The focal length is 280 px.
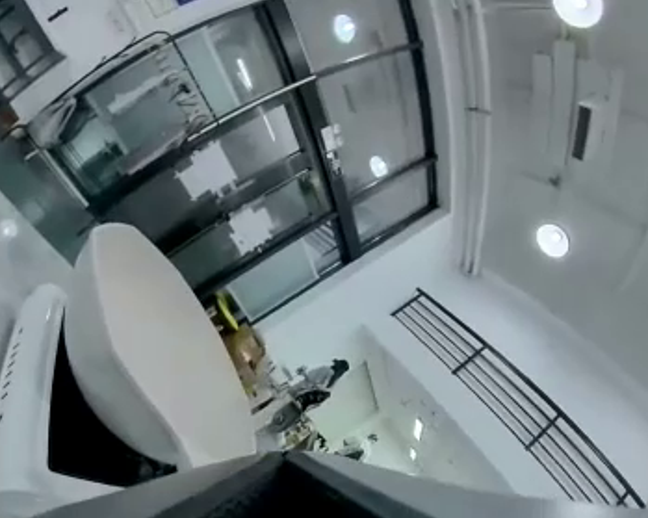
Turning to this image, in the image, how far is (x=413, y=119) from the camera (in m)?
3.60

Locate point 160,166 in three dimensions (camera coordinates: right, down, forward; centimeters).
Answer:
(-145.5, -90.7, 231.6)

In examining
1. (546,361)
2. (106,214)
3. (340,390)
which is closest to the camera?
(106,214)

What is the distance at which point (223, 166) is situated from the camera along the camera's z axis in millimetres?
2649

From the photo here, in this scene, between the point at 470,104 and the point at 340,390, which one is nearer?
the point at 470,104

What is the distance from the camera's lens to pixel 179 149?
2349 millimetres

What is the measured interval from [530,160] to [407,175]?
1.64 metres

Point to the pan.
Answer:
[160, 361]

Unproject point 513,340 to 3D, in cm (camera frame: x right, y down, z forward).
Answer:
(276.7, 106.0, 360.1)

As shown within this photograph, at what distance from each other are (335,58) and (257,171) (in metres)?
1.45

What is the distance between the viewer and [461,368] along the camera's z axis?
357.1 centimetres

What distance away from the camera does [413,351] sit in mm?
3950

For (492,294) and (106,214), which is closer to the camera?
(106,214)

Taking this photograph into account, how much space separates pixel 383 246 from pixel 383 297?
0.83 m

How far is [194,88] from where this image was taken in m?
2.16

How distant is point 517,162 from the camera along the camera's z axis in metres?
3.47

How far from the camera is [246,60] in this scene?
235.2 centimetres

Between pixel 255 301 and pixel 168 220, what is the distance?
1548 mm
